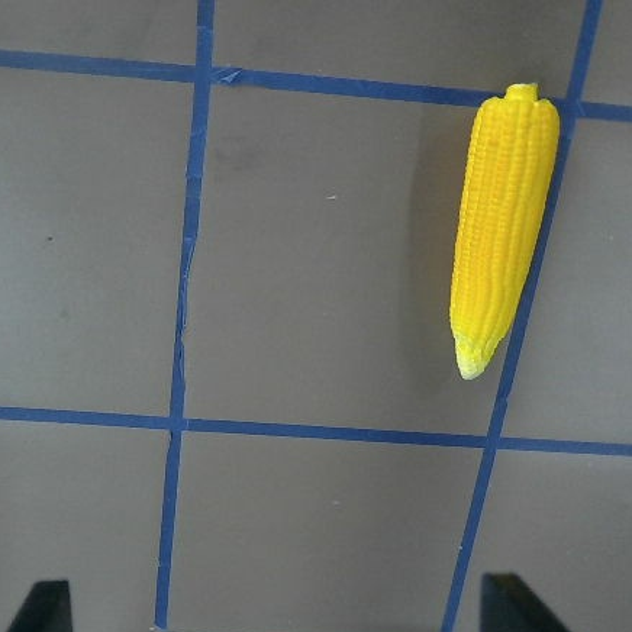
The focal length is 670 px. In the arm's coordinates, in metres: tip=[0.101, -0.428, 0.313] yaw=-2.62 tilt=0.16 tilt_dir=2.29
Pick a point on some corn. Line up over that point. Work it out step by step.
Corn: pixel (516, 126)
Spot straight below the gripper: (227, 316)
Gap right in the picture ≈ 0.167 m
Gap up in the picture ≈ 0.118 m
Picture right, in the arm's axes = (cos(yaw), sin(yaw)) = (cos(-2.62), sin(-2.62)) = (-0.867, -0.498)
Picture up, in the arm's axes = (-sin(yaw), cos(yaw)) = (0.498, -0.867)
Move = gap right × picture right + gap up × picture up = 0.167 × (-0.867, -0.498) + 0.118 × (0.498, -0.867) = (-0.086, -0.185) m
New position = tip + move = (0.101, -0.428) + (-0.086, -0.185) = (0.015, -0.613) m
Length of the move = √((-0.086)² + (-0.185)²) = 0.204 m
Lined up to begin with (within 0.02 m)? 0.204 ≥ 0.02, so no
